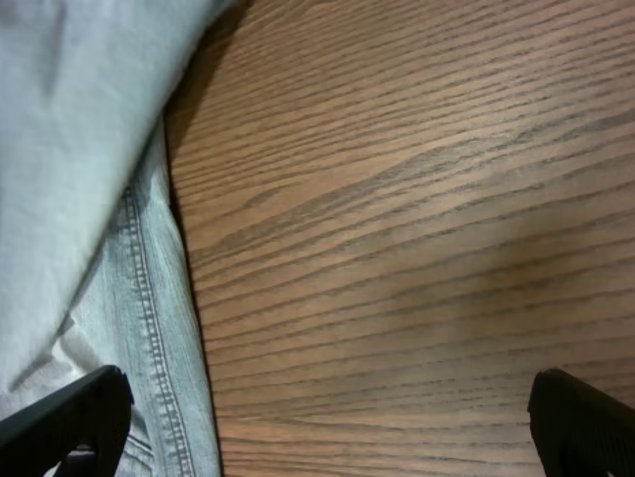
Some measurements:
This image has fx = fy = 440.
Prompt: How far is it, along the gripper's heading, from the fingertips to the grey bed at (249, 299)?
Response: I can't find the grey bed in this picture.

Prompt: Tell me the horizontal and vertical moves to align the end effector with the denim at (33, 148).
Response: It needs 0.175 m to the left and 0.007 m up.

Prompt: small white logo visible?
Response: No

